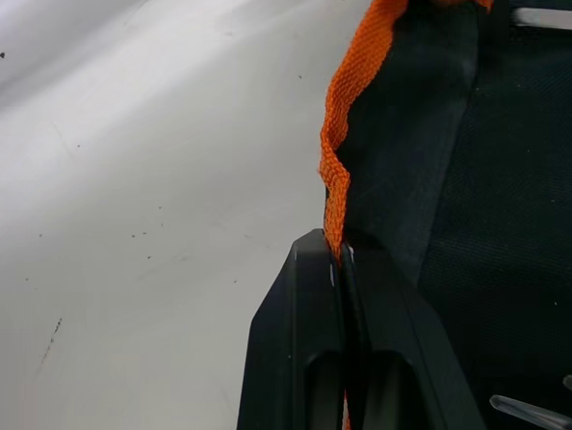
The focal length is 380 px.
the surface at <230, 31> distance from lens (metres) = 0.189
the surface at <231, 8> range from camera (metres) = 0.196
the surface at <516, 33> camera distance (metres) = 0.125
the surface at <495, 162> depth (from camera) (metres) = 0.113
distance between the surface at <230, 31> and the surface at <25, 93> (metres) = 0.123
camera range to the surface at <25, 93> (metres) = 0.213
